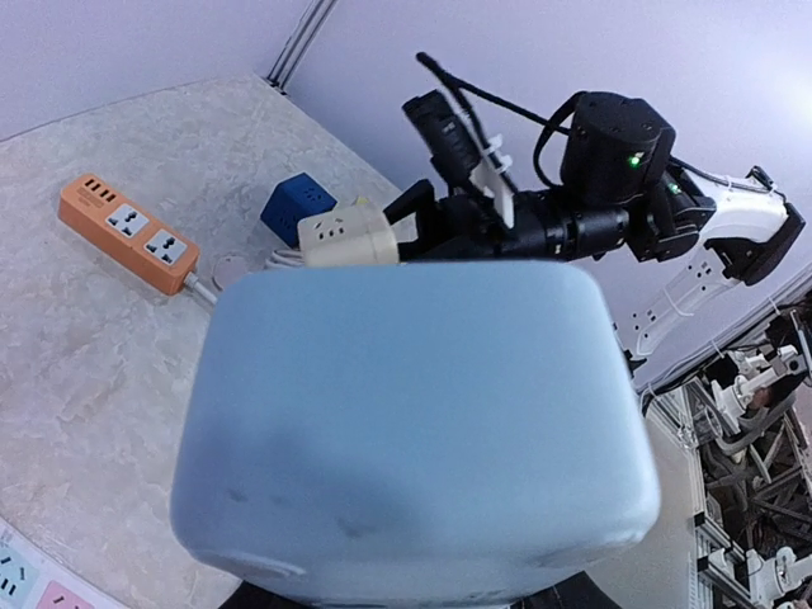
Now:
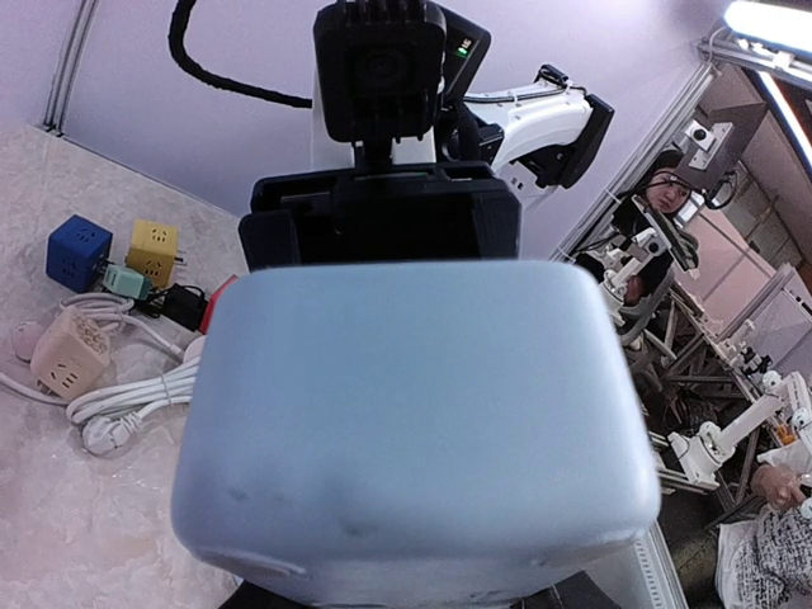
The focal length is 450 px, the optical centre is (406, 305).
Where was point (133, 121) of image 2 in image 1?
[359, 103]
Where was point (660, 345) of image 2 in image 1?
[759, 464]
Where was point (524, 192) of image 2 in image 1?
[710, 278]
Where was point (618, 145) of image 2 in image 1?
[792, 258]
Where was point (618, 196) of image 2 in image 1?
[779, 307]
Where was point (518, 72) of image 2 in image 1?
[723, 165]
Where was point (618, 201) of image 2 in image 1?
[777, 311]
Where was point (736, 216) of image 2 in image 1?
out of view
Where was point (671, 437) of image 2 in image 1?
[749, 553]
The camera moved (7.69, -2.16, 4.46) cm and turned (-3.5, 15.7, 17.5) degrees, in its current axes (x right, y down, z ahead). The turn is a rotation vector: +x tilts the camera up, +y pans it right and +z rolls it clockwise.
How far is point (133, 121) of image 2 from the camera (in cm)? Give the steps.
In image 1: (359, 103)
Lens distortion: too large to triangulate
Depth ≈ 65.7 cm
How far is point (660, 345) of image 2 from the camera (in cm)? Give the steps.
In image 1: (759, 464)
Lens distortion: too large to triangulate
Depth ≈ 228.4 cm
